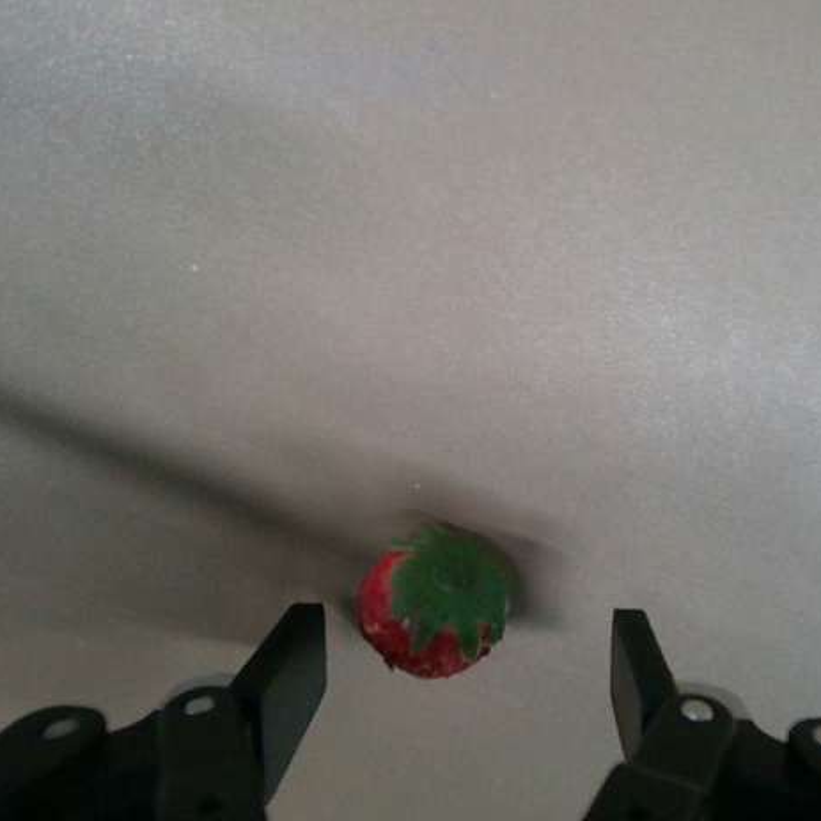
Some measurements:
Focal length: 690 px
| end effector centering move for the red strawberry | Left: 0 inches, up: 1 inch. |
